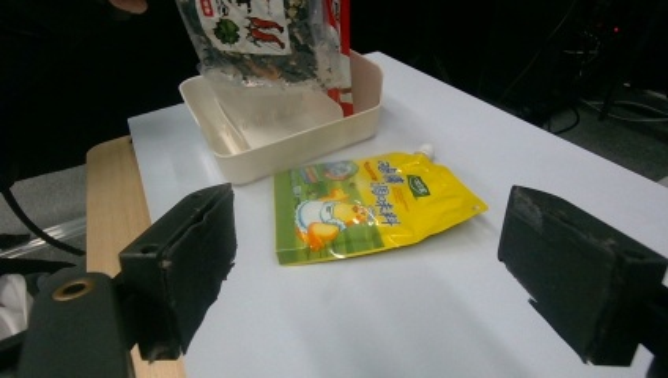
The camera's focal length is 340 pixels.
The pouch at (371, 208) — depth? approximately 34.1 centimetres
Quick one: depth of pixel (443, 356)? approximately 24.9 centimetres
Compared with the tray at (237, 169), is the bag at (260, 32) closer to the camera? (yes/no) yes
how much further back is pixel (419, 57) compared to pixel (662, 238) approximately 127.6 centimetres
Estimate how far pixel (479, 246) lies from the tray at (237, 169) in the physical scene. approximately 26.9 centimetres
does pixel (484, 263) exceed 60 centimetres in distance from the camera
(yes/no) no
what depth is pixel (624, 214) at approximately 33.9 centimetres
